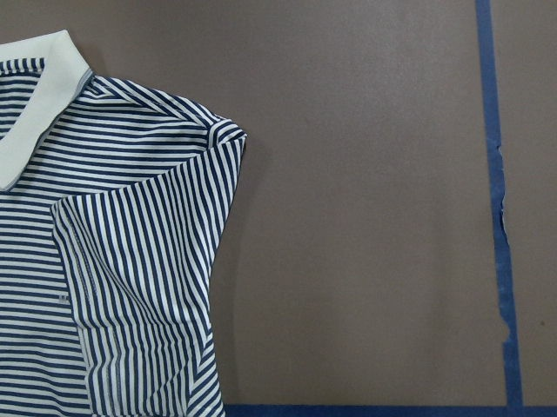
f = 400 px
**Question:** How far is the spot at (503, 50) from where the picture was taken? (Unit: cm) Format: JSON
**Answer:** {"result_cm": 28.6}

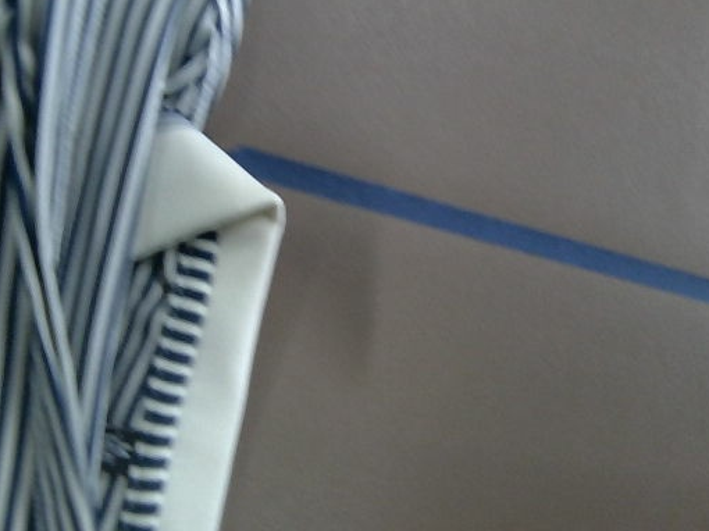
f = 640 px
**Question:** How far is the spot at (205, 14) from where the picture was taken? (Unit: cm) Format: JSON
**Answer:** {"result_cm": 19.6}

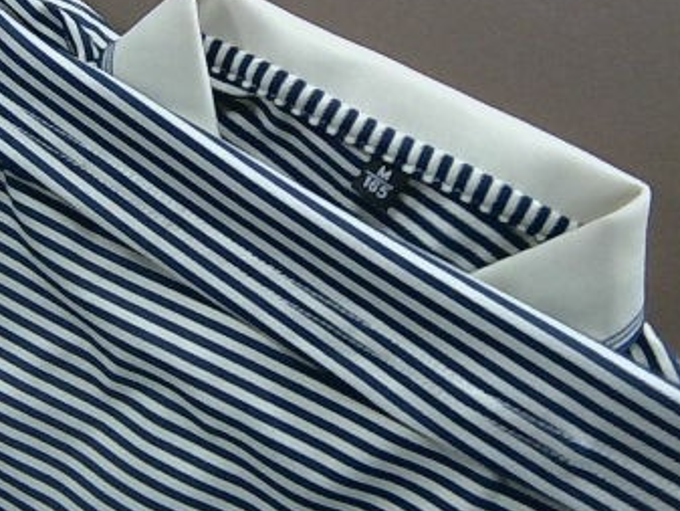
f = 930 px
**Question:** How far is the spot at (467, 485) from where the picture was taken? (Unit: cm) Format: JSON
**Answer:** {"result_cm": 28.2}

